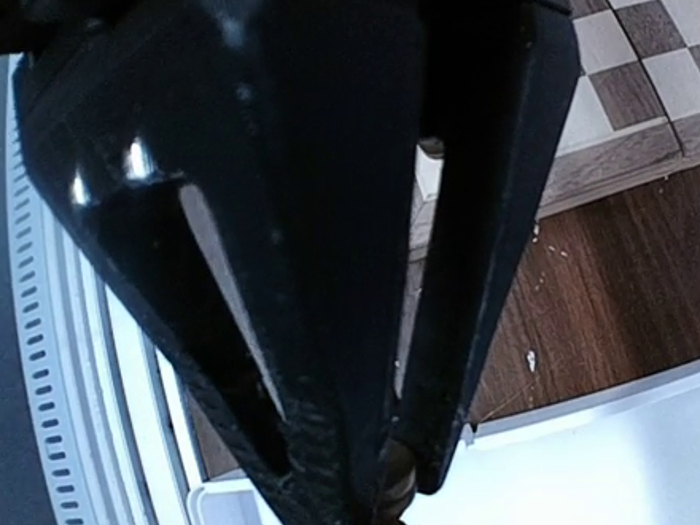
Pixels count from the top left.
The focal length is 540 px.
What's the range from the camera to point column 481, row 361 (cm)?
Answer: 7.8
What's the range from the camera to point column 474, row 220 (cm)?
Answer: 7.0
What's the range from the camera to point column 291, row 441 (cm)?
Answer: 6.4
What's the range from the camera to point column 26, row 519 (cm)?
Answer: 30.3
What's the range from the camera to point column 287, row 414 (cm)?
Answer: 6.2
What's the range from the camera to point column 412, row 37 (cm)?
Answer: 4.3
What's the length of the vector from point column 34, row 460 to point column 26, row 519 (cm)?
Answer: 4.8
